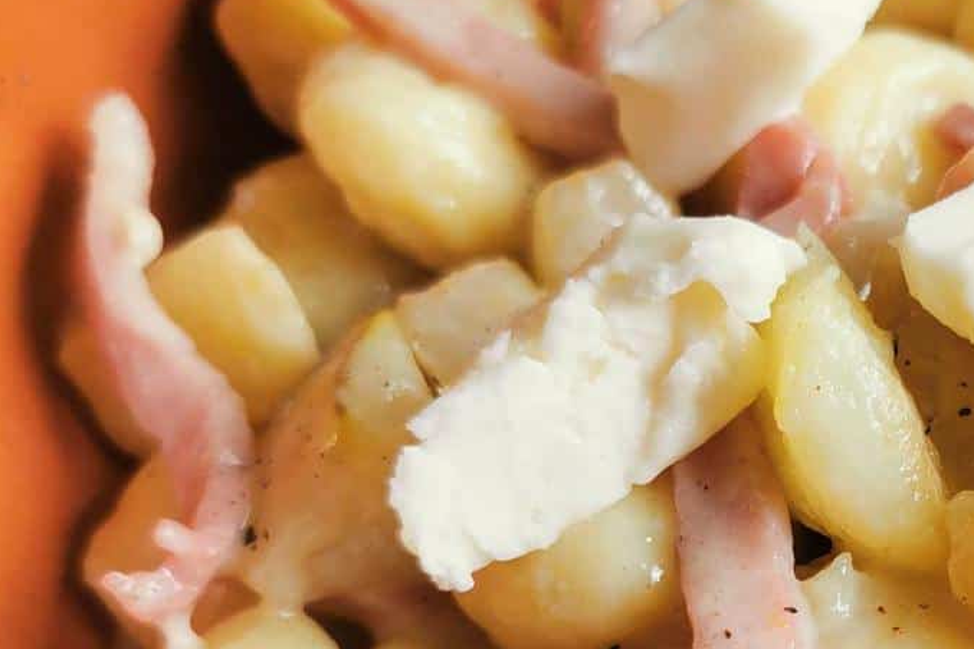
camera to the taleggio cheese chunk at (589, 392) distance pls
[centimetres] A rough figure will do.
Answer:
Approximately 22 centimetres.
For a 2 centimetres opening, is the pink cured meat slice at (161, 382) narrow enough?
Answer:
Yes.
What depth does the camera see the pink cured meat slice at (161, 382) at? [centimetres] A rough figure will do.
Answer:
Approximately 24 centimetres.
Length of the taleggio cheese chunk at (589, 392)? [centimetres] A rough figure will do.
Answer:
Approximately 3 centimetres.
